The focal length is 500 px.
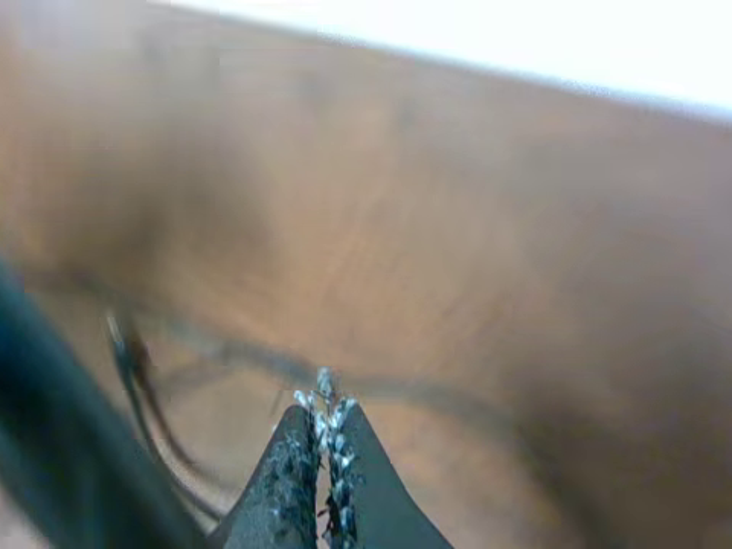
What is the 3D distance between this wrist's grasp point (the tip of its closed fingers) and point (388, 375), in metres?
0.184

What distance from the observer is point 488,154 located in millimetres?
359

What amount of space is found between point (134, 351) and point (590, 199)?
30.3cm

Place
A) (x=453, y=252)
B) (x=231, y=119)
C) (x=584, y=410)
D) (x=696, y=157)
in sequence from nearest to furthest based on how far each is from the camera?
(x=584, y=410)
(x=453, y=252)
(x=696, y=157)
(x=231, y=119)

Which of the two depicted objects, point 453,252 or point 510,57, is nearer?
point 453,252

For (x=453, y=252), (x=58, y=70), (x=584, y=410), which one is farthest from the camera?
(x=58, y=70)

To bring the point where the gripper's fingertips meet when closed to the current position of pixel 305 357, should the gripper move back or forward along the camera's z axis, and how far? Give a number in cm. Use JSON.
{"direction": "forward", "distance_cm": 18.7}

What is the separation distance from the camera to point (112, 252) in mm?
326

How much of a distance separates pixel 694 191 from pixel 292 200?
259mm

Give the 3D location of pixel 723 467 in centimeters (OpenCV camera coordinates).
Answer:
(16.5, 9.0, 24.9)

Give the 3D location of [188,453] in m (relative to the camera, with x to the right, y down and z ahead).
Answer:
(-0.095, 0.095, 0.254)

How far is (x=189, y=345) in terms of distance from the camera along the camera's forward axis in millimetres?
287

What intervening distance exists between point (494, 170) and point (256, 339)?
7.81 inches

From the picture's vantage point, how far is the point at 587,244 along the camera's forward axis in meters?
0.317

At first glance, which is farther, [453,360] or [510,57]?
[510,57]

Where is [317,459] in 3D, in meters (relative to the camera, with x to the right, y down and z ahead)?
(-0.008, 0.029, 0.078)

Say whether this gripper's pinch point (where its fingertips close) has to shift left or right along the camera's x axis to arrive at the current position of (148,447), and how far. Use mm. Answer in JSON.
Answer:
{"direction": "left", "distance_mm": 107}

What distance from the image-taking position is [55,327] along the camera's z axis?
29.6cm

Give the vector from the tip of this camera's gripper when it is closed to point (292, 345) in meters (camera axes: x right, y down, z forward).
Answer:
(-0.033, 0.007, 0.192)

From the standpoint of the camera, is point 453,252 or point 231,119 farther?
point 231,119

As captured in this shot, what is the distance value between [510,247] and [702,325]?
0.107 metres

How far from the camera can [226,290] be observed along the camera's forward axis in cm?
30.7

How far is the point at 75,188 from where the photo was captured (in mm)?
359

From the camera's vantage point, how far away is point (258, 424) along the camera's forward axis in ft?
0.860

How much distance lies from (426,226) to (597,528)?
7.29 inches

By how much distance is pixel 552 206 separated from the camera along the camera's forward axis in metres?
0.333

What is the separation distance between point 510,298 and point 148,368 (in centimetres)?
21.6
